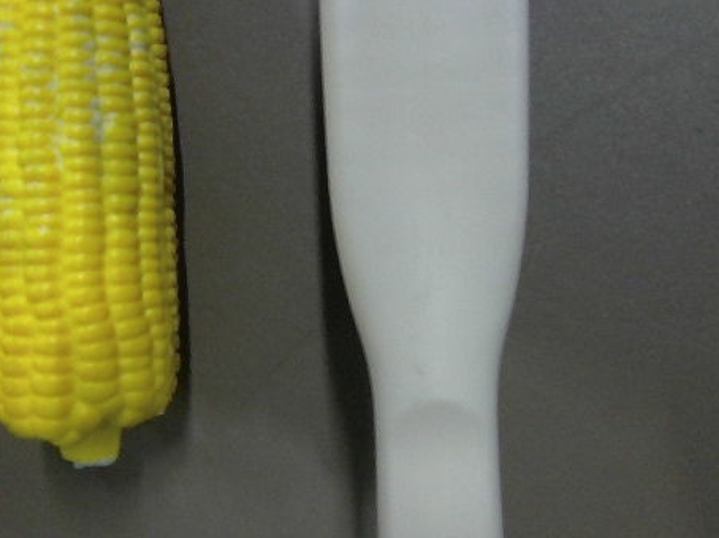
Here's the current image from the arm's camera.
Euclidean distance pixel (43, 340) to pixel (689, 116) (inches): 6.6
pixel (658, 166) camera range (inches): 7.4
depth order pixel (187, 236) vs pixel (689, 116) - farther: pixel (187, 236)
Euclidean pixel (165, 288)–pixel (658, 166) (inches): 5.2
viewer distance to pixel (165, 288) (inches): 7.4
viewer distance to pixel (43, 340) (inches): 6.8
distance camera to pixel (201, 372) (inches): 8.6
